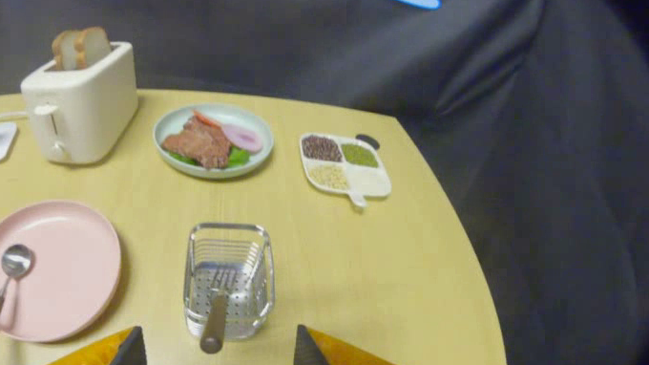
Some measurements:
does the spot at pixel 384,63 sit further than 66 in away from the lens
No.
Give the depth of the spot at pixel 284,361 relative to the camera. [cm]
About 27.8 cm.
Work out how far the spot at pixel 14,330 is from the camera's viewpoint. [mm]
About 169 mm.
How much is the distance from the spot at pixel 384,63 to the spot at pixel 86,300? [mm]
About 816 mm.
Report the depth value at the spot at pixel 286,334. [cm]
About 30.4 cm.
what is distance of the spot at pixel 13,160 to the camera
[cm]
About 34.6 cm.
